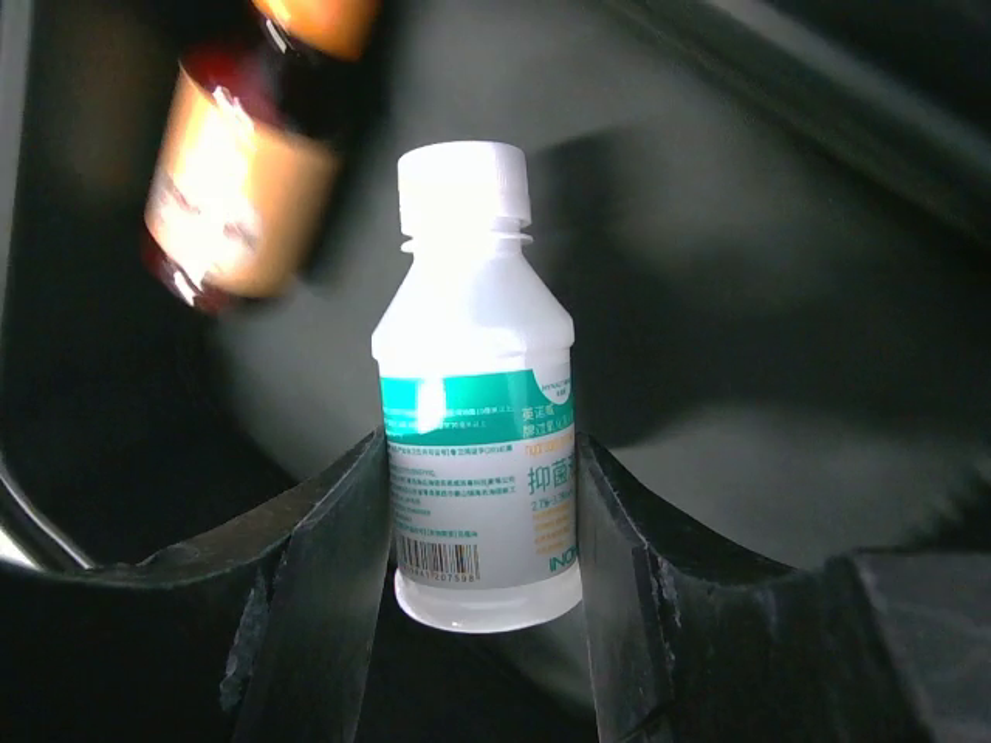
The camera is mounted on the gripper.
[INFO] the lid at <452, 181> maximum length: 2.6 cm.
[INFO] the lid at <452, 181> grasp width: 1.6 cm.
